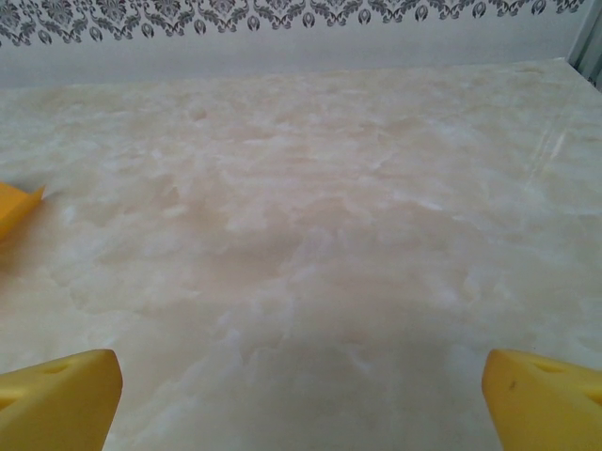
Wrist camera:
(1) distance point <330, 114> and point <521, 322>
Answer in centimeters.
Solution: 23.1 centimeters
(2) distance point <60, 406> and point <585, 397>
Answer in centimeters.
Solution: 10.0 centimeters
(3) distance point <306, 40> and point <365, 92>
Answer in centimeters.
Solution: 10.8 centimeters
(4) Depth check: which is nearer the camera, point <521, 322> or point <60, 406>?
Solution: Point <60, 406>
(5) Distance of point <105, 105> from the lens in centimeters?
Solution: 37.9 centimeters
